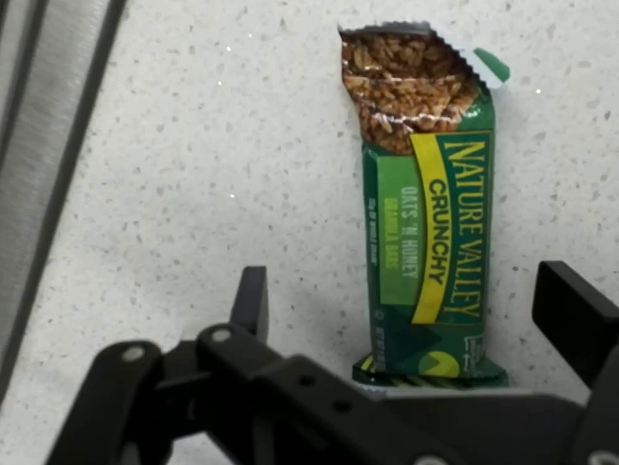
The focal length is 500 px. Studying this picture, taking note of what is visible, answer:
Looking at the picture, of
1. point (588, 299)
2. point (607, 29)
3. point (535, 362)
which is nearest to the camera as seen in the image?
point (588, 299)

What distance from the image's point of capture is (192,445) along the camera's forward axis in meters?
0.23

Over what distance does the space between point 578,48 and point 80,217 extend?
201 millimetres

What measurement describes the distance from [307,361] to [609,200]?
13.6 cm

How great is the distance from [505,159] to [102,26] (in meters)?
0.16

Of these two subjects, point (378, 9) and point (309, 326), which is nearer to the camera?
point (378, 9)

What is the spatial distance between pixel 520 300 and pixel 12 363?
23.2cm

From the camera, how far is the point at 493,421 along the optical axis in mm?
88

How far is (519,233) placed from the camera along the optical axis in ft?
0.60

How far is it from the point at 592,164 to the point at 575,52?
3.8 centimetres

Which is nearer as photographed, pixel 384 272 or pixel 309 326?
pixel 384 272

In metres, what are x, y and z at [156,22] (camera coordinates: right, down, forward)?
(-0.058, -0.079, 0.186)

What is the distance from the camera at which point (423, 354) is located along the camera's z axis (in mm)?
178

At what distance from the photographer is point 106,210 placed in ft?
0.69

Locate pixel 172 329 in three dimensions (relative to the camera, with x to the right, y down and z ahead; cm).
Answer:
(-6.1, 4.3, 22.0)

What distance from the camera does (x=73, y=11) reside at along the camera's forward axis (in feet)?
0.62

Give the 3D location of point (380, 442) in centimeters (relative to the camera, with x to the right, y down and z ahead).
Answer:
(1.1, 3.1, 7.4)

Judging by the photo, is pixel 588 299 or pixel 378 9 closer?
pixel 588 299

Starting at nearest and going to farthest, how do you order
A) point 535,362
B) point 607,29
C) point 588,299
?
point 588,299 < point 607,29 < point 535,362

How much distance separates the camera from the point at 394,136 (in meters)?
0.16

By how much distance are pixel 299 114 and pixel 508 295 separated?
0.342 feet

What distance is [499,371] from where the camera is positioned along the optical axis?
0.19 m

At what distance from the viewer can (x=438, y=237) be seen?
0.17 metres
